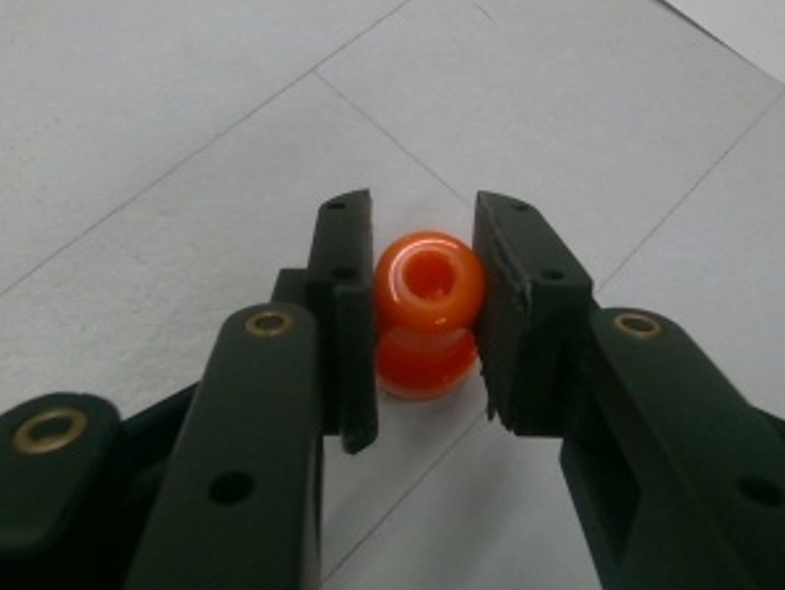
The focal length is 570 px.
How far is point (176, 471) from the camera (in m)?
0.054
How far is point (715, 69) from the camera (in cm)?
15.1
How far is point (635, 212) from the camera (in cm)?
13.4
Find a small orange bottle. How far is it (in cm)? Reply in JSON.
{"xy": [426, 285], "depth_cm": 10.6}
